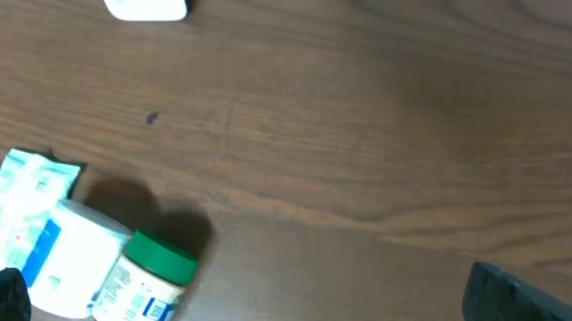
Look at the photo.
What is the distance between the camera and the green lid? Tell me briefly.

In camera coordinates, the green lid has a depth of 14.8 in.

The green lid — how long is it? Tell me briefly.

The real-world length of the green lid comes to approximately 2.6 in.

In the real world, how wide is the green lid? Tell me briefly.

In reality, the green lid is 1.1 in wide.

